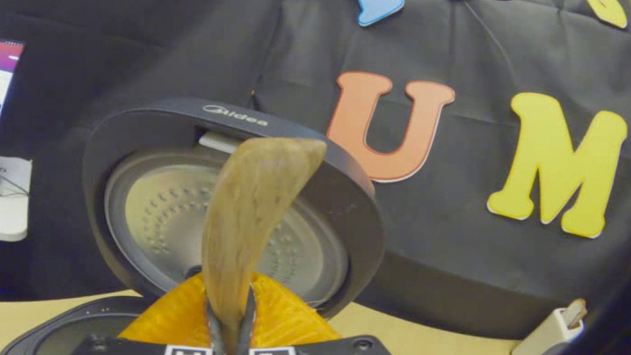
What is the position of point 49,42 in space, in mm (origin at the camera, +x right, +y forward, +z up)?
(-815, 573, 506)

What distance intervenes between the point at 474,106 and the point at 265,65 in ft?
2.419

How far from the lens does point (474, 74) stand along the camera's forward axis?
654 millimetres

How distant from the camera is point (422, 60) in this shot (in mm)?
742

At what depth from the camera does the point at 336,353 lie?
75mm

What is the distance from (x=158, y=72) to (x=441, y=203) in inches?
36.50

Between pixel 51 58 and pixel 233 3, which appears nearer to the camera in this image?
pixel 51 58

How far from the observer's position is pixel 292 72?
957mm

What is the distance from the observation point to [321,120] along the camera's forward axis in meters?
0.883

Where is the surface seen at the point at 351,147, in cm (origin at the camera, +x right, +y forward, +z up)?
(10.3, 82.5, 9.4)

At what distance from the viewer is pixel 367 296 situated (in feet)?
2.426

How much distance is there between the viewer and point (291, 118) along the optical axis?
930 mm

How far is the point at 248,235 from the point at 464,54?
822 millimetres

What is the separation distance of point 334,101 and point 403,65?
0.801 feet

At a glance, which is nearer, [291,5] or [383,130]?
[383,130]

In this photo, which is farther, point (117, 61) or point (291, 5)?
point (291, 5)

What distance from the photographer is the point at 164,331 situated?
0.261 ft
